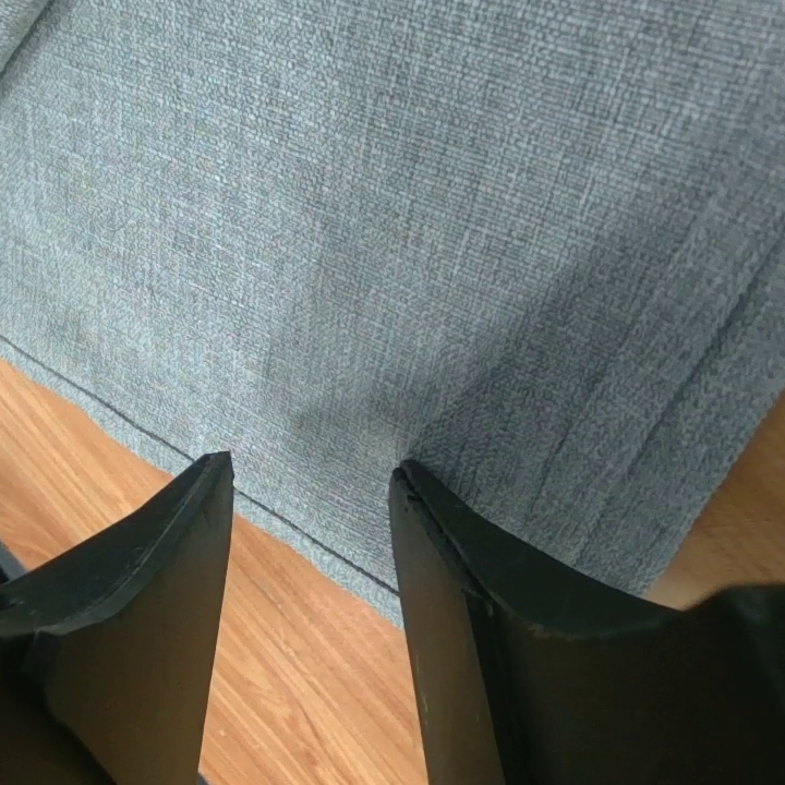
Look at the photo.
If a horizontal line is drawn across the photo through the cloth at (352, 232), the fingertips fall below it.
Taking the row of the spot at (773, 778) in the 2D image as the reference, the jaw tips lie above it.
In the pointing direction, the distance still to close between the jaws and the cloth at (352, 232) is 2.8 centimetres.
